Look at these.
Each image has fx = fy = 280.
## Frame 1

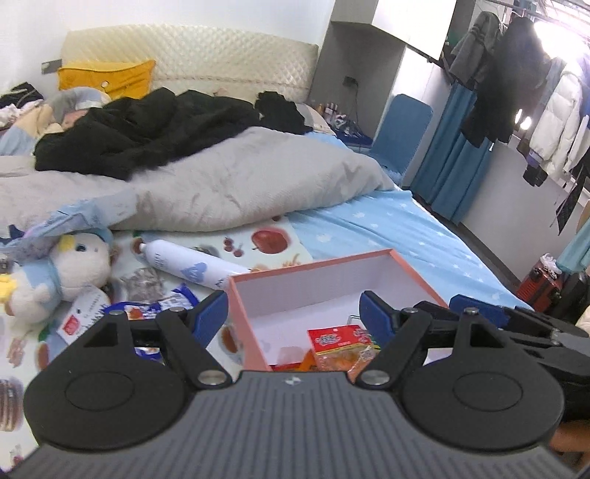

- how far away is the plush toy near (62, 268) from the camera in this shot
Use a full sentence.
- The estimated depth of the plush toy near (62, 268) from the camera is 33.0 cm.
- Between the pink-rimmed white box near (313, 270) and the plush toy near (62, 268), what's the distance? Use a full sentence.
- A straight line from the pink-rimmed white box near (313, 270) to the plush toy near (62, 268) would be 43.6 cm long.
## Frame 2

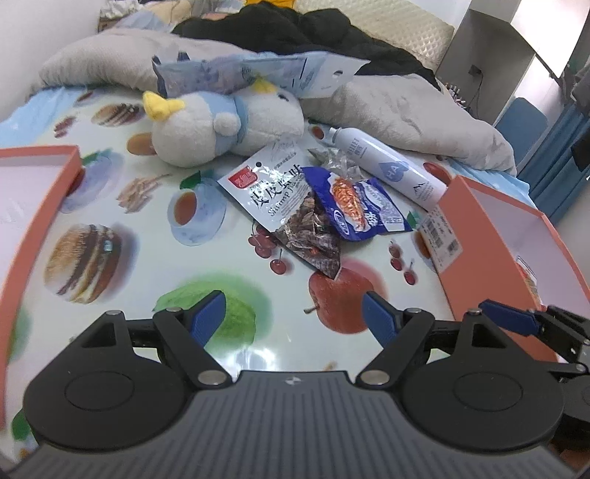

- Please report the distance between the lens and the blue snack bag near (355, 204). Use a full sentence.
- Measured from the camera, the blue snack bag near (355, 204) is 35.1 cm away.
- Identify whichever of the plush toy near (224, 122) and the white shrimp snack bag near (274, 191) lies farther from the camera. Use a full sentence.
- Looking at the plush toy near (224, 122) and the white shrimp snack bag near (274, 191), the one further back is the white shrimp snack bag.
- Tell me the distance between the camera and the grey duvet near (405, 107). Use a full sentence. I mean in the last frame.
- The picture puts the grey duvet near (405, 107) at a depth of 61.3 cm.
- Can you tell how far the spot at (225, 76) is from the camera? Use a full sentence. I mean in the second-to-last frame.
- From where the picture was taken, the spot at (225, 76) is about 160.8 cm away.
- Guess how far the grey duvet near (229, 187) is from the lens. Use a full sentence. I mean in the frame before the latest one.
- Measured from the camera, the grey duvet near (229, 187) is 67.0 cm away.
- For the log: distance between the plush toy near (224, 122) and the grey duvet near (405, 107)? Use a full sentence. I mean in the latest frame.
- From the plush toy near (224, 122) to the grey duvet near (405, 107) it is 51.4 cm.
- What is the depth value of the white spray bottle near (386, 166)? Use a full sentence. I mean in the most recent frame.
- The range from the camera to the white spray bottle near (386, 166) is 44.3 cm.
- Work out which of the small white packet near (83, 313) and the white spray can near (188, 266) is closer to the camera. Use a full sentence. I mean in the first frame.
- The nearer to the camera, of the small white packet near (83, 313) and the white spray can near (188, 266), is the small white packet.
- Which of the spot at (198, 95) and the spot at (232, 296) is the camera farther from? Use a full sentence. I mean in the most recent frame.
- Between the spot at (198, 95) and the spot at (232, 296), the object deeper in the scene is the spot at (198, 95).
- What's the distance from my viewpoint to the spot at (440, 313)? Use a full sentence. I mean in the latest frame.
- Seen from the camera, the spot at (440, 313) lies at a depth of 31.4 cm.
